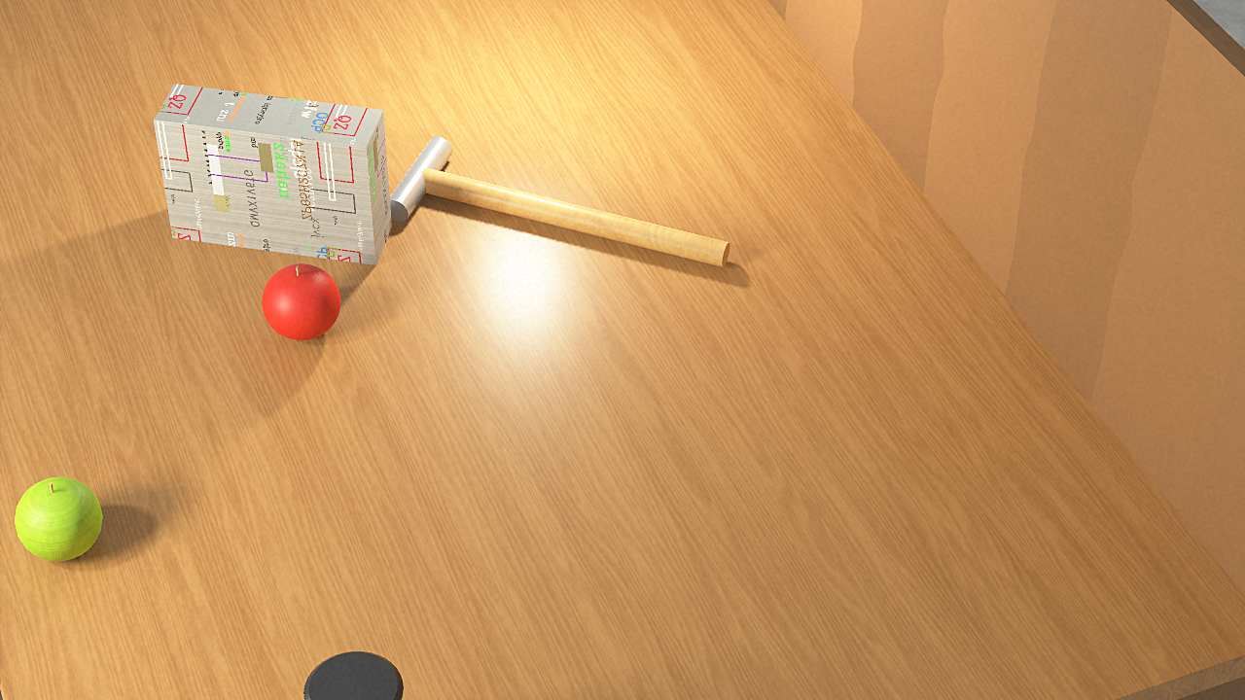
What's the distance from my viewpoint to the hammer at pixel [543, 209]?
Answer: ~2.22 m
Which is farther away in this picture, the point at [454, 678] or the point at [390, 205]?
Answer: The point at [390, 205]
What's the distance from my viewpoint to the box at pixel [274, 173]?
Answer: ~2.13 m
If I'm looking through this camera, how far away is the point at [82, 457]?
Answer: ~1.99 m
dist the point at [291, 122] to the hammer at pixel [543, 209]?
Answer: ~0.27 m
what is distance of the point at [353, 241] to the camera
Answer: ~2.17 m
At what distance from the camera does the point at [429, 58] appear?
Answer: ~2.44 m
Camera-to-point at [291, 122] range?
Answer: ~2.11 m
